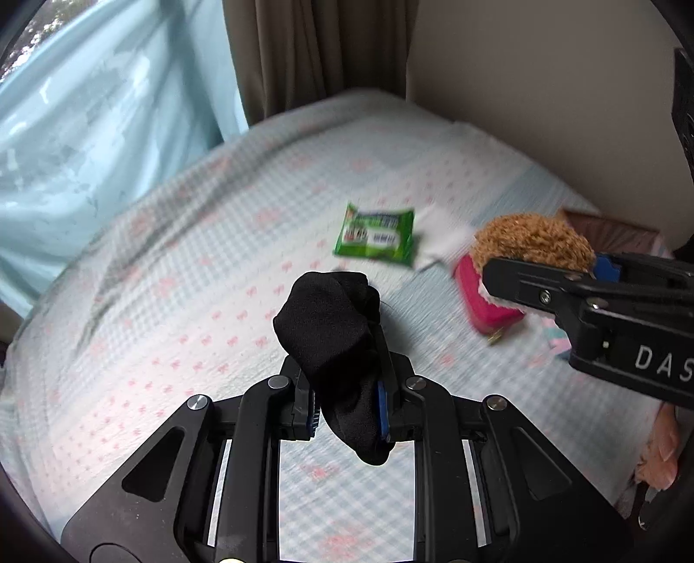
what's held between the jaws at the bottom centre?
a bunched-up piece of black fabric

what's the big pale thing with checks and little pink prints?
It's a bedspread or sheet.

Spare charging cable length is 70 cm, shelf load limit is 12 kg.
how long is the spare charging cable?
The spare charging cable is 70 cm long.

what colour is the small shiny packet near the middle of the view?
mostly green

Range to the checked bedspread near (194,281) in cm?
approximately 39.3 centimetres

